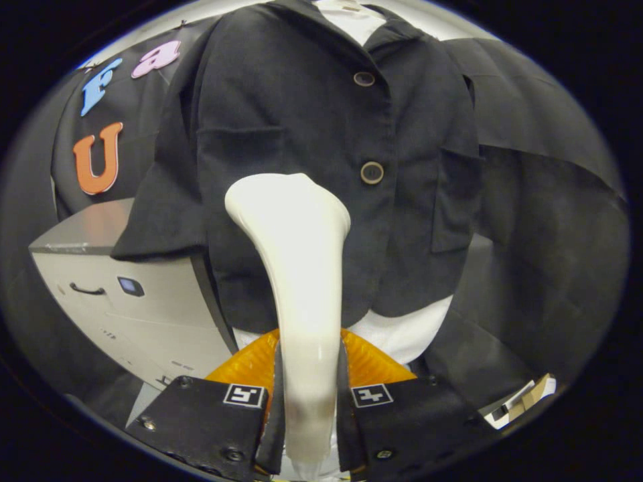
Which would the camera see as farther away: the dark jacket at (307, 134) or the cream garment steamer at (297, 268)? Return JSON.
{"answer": "dark jacket"}
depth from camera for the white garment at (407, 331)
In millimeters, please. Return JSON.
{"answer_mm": 266}
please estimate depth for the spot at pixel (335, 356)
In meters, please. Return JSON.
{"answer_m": 0.102}
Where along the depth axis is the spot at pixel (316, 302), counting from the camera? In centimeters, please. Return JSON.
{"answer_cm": 11.4}
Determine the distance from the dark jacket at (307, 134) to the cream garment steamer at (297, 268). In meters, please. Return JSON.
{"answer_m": 0.130}
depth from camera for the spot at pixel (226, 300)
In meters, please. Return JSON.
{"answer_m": 0.206}
